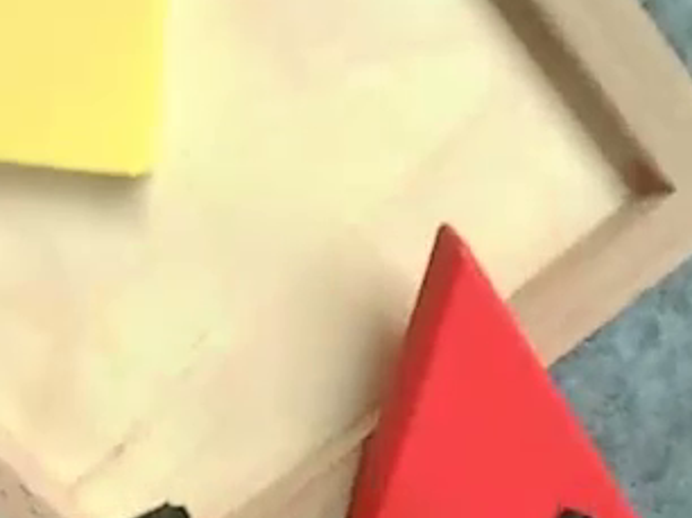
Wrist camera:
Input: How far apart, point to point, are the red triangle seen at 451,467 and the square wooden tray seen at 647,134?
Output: Just about 2.2 inches.
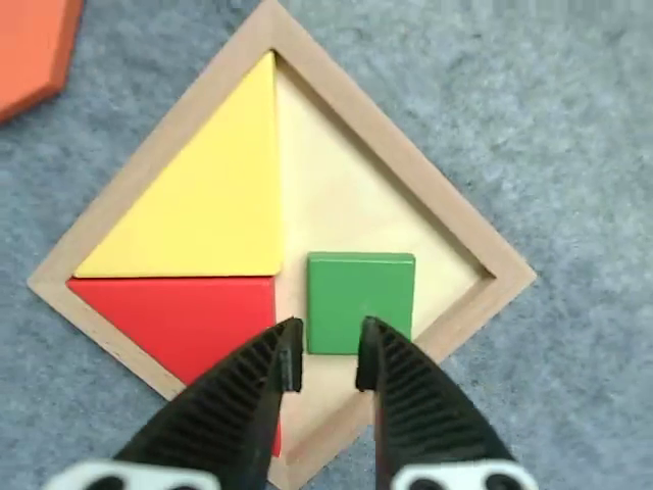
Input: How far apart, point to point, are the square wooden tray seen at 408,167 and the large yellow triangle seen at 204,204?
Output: Just about 2.6 inches.
